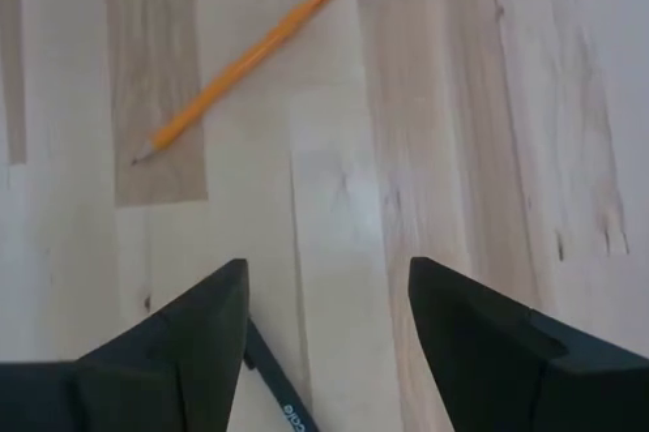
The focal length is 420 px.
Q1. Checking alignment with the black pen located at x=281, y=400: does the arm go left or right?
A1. left

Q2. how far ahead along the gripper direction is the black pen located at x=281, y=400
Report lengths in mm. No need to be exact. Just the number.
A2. 58

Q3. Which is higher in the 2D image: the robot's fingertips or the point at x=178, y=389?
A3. the robot's fingertips

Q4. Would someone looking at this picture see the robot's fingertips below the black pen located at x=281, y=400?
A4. no

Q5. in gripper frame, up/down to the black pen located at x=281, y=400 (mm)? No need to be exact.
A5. down 103

